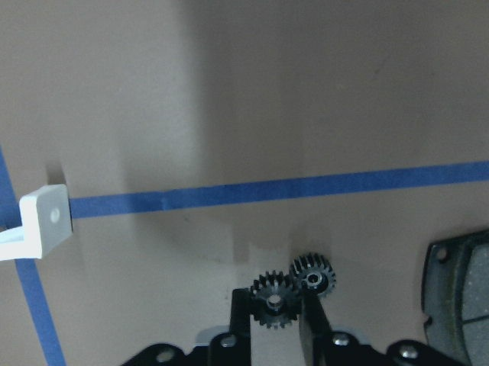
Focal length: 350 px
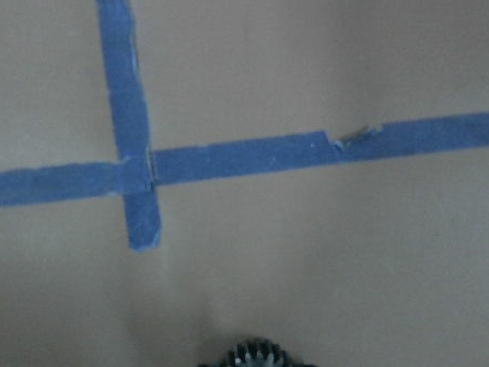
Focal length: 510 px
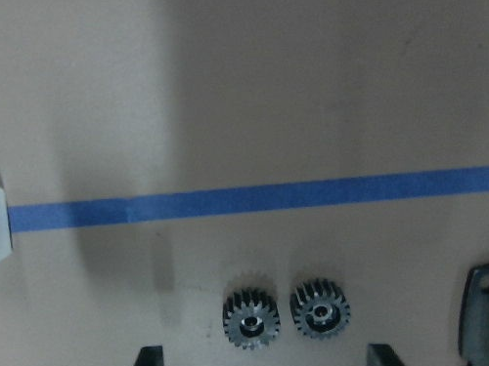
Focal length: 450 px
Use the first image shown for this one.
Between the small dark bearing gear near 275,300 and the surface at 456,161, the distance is 107 millimeters.
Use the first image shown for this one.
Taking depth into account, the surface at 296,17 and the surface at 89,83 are 90 millimeters apart.
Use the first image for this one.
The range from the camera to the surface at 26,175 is 159 millimeters.
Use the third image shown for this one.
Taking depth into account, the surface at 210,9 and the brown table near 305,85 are 40 millimeters apart.
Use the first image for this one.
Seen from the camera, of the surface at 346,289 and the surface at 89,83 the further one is the surface at 346,289.
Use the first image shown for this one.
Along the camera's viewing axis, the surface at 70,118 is 153 millimeters out.
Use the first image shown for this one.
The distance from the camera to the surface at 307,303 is 142 millimeters.
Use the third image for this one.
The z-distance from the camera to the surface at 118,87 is 151 millimeters.
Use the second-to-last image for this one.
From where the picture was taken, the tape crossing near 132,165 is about 143 millimeters away.
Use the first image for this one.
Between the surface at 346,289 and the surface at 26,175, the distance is 164 millimeters.
